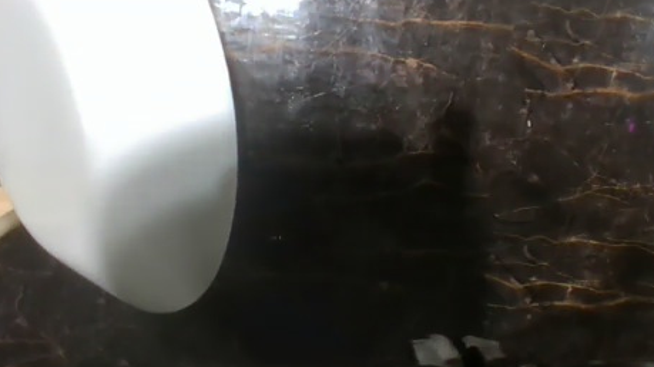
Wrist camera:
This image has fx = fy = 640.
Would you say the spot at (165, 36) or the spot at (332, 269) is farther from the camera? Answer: the spot at (332, 269)
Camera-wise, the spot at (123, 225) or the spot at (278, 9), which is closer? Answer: the spot at (123, 225)
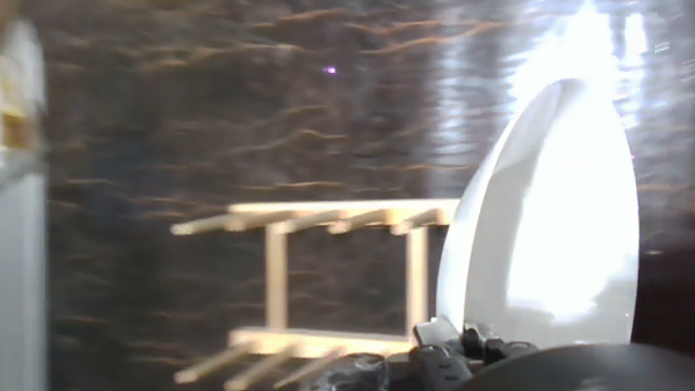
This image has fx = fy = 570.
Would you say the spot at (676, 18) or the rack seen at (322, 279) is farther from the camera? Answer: the rack seen at (322, 279)
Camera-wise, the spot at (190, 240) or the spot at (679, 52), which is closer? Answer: the spot at (679, 52)
